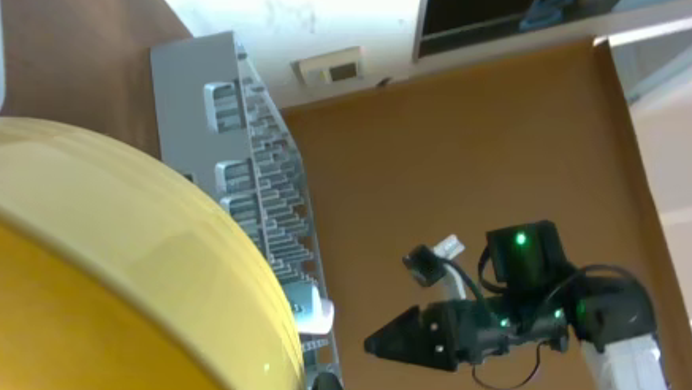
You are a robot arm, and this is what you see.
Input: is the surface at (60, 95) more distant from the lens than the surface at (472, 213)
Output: No.
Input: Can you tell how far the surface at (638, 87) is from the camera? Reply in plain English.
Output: It's roughly 1.336 m from the lens.
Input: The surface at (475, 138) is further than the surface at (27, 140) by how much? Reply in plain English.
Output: By about 1.131 m.
